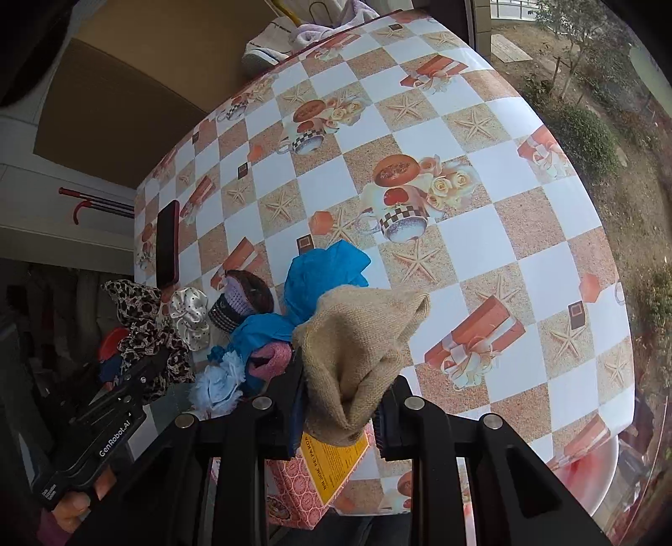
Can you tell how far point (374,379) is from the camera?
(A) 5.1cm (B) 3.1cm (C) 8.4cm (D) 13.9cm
(C)
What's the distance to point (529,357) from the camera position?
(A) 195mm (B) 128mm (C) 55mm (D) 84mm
(A)
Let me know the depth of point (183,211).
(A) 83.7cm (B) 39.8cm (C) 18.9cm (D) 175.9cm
(B)
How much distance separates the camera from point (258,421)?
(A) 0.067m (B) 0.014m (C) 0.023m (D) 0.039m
(A)
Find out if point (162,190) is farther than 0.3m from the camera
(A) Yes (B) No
(A)
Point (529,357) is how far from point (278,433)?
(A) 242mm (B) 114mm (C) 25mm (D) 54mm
(A)
